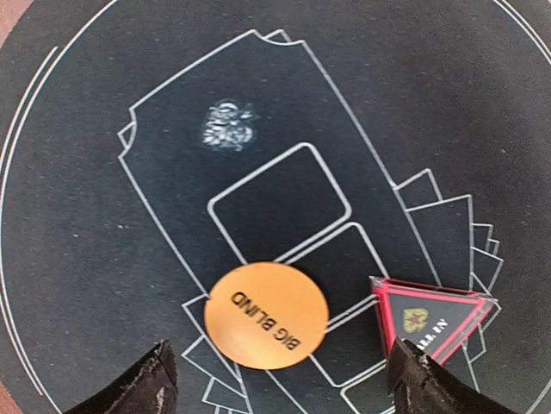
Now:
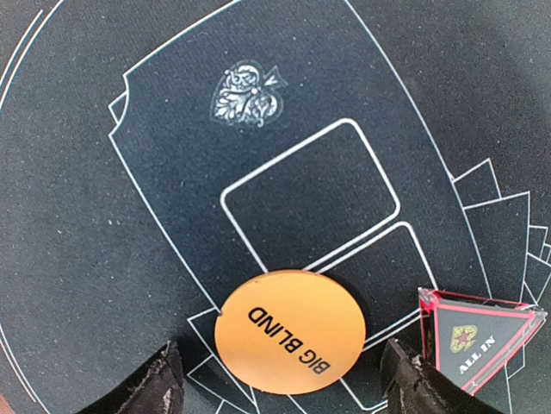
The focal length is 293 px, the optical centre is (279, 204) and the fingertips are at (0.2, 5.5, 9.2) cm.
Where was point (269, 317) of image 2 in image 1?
[248, 300]
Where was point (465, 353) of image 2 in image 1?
[419, 333]
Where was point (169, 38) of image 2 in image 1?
[166, 79]
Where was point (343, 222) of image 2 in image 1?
[304, 223]
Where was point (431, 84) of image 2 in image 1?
[376, 110]
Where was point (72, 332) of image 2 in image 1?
[83, 322]
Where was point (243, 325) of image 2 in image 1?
[228, 307]
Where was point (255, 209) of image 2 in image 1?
[235, 214]
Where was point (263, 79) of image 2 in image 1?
[240, 114]
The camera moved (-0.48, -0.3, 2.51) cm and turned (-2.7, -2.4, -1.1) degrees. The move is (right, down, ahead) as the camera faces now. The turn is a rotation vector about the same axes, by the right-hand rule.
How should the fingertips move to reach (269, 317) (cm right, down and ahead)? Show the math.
Match in image 1: (248, 300)
Lens distortion: small
With the camera's turn undone = (248, 300) rotated by (2.7, 2.4, 1.1) degrees = (259, 284)
Disparity in y = 284 - 317 = -33 px
Pixels from centre = 284 - 204 = 80 px
Depth = (focal length * move down - pixels from centre * move ahead) / disparity = (293 * (-0.3) - 80 * 2.51) / (-33) = (-87.9 - 200.8) / (-33) = -288.7 / (-33) = 8.7 cm
Right of the camera ~ -0.3 cm
Down from the camera ~ 3.6 cm
From the fingertips = (right, down, depth) - fingertips = (-0.3, 3.6, 8.7) - (0.2, 5.5, 9.2) = (-0.5, -1.9, -0.5) cm
Between the fingers? no
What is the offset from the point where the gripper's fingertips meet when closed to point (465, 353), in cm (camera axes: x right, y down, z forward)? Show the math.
Match in image 1: (419, 333)
Lens distortion: too large to triangulate
Estimated depth ~ 8.4 cm
Right of the camera ~ 6.9 cm
Down from the camera ~ 5.5 cm
From the fingertips = (right, down, depth) - fingertips = (6.9, 5.5, 8.4) - (0.2, 5.5, 9.2) = (6.7, 0.0, -0.8) cm
Between the fingers? no
